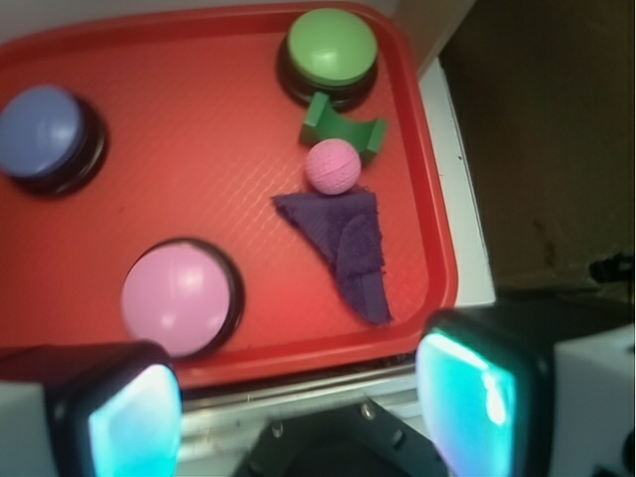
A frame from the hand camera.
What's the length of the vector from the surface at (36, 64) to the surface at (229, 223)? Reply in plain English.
Close to 23.4 cm.
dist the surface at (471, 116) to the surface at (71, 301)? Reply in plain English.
Looks like 37.3 cm.
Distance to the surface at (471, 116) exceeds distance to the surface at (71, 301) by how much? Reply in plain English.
5.8 cm more distance.
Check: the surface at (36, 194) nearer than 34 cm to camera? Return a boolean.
True
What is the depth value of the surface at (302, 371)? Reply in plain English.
Maybe 23.8 cm.
